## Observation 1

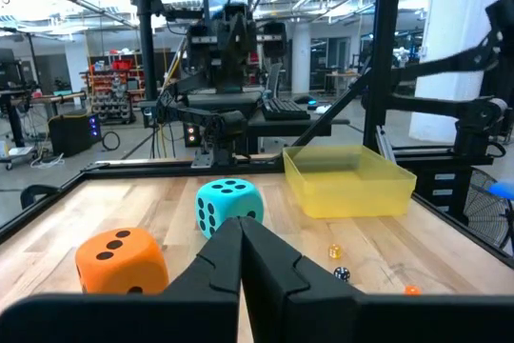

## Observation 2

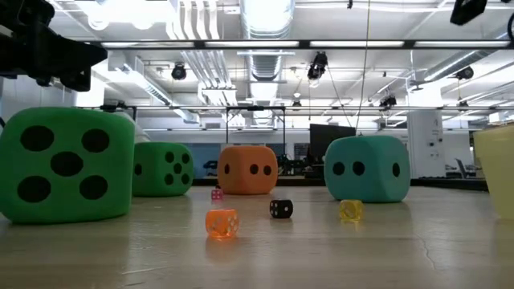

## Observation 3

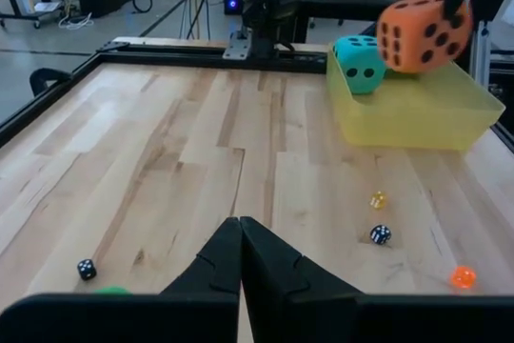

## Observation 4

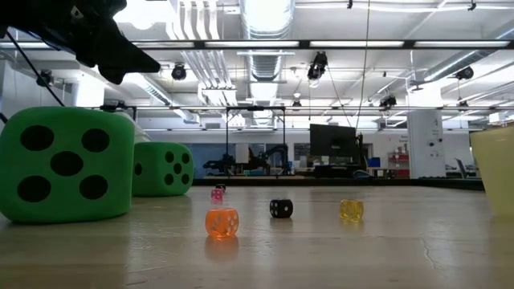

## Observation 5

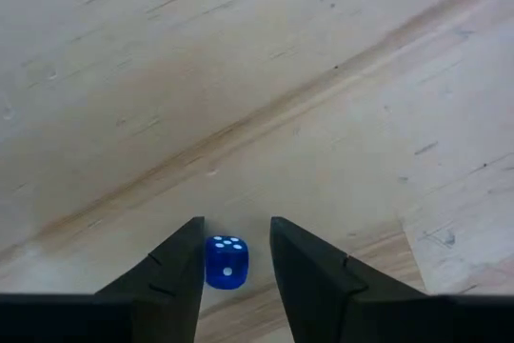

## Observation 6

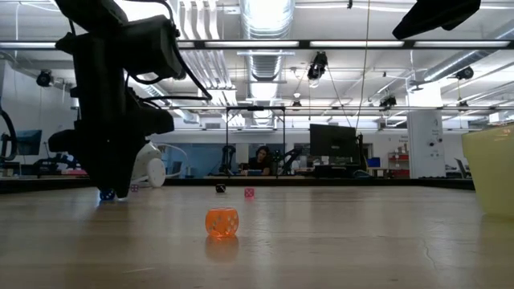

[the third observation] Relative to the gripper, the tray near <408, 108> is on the right.
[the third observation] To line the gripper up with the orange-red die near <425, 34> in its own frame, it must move 9.0 cm up.
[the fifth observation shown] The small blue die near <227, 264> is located 1.4 cm from the end effector's fingertips.
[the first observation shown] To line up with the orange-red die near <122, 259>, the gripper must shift left.
